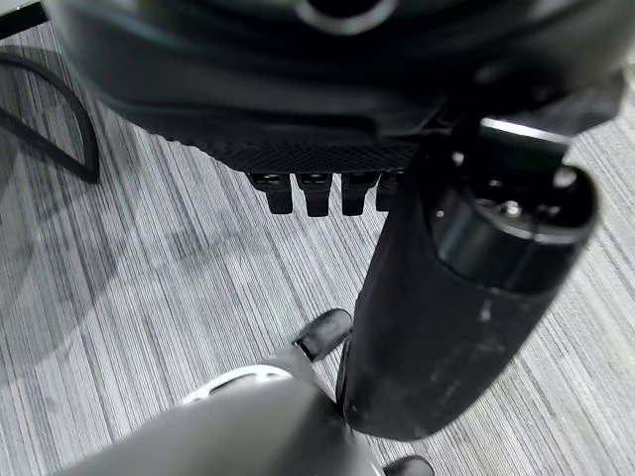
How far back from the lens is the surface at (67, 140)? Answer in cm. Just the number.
68.6
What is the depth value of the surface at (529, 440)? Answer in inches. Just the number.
21.4
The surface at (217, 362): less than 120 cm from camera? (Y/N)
Y
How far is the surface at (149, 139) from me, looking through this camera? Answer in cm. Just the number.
69.7
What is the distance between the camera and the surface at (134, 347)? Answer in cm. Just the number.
58.8
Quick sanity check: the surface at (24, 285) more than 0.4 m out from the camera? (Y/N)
Y
